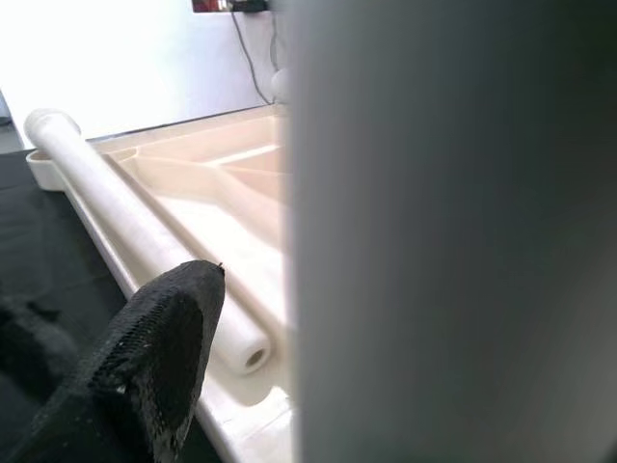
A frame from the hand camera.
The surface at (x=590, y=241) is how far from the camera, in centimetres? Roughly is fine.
7 centimetres
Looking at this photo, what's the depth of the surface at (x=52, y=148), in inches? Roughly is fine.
14 inches
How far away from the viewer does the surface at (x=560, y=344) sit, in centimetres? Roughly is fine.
7 centimetres
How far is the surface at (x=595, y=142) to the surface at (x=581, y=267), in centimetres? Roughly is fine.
4 centimetres
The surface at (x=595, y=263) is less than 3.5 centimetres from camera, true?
no
